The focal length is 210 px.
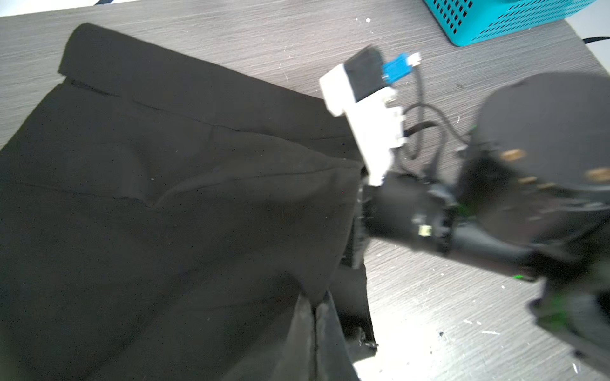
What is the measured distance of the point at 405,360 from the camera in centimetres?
22.1

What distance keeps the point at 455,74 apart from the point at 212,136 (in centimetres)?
37.7

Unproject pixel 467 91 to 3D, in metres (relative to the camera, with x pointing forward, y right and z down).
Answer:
(0.333, 0.243, -0.133)

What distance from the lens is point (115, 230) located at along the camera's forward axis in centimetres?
22.0

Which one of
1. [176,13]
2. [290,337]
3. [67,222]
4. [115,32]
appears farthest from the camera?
[176,13]

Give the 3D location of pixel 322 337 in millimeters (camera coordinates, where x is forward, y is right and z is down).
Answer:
(67, 3, 45)

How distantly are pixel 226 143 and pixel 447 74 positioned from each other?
34.9cm

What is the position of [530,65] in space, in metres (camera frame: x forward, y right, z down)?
(0.364, 0.373, -0.188)

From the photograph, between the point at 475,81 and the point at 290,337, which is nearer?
the point at 290,337

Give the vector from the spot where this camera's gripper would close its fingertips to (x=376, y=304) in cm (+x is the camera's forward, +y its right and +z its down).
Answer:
(14.0, 7.2, 7.4)

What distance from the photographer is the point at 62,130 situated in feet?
0.82

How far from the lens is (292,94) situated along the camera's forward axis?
0.30m

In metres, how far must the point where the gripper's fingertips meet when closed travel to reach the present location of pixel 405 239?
0.09

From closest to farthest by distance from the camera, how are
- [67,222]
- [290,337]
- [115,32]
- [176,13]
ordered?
[290,337]
[67,222]
[115,32]
[176,13]

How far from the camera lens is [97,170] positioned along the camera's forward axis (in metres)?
0.24

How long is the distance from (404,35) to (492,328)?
0.40 meters

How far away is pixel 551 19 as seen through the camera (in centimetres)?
38.2

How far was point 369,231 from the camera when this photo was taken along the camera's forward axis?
165mm

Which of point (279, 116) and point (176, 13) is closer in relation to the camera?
point (279, 116)

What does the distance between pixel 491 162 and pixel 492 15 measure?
339 millimetres

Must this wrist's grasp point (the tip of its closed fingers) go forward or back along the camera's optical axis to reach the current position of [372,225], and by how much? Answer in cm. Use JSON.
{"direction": "forward", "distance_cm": 6.7}

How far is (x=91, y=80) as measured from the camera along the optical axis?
27.4 centimetres

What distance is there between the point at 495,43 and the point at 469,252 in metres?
0.41

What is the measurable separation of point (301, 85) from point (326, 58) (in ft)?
0.20

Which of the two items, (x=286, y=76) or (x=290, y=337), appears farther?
(x=286, y=76)

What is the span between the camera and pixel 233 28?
324 millimetres

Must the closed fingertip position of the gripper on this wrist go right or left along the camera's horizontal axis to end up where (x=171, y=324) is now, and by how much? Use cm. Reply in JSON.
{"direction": "left", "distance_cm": 12.6}
